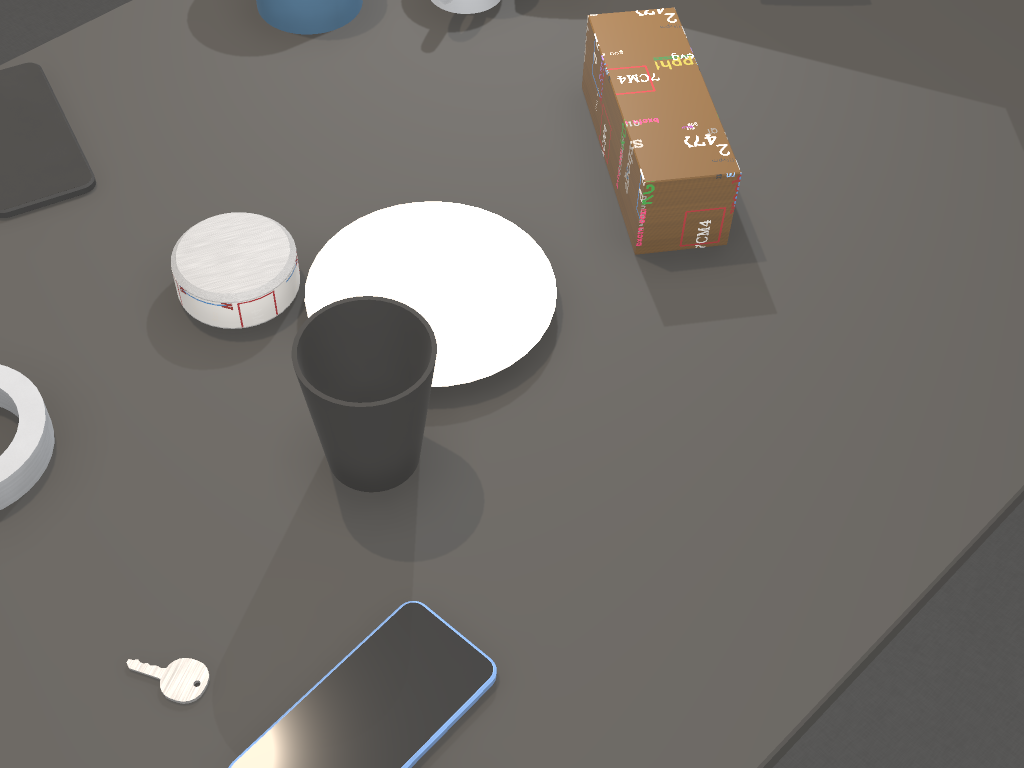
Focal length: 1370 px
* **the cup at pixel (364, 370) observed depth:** 86.0 cm
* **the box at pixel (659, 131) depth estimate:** 97.0 cm
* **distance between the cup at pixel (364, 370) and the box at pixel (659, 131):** 28.2 cm
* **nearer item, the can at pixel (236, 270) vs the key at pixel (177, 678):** the key
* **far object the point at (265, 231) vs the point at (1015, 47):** the point at (1015, 47)
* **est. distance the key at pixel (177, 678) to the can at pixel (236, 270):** 28.6 cm
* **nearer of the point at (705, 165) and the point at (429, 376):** the point at (429, 376)
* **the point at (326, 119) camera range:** 107.7 cm
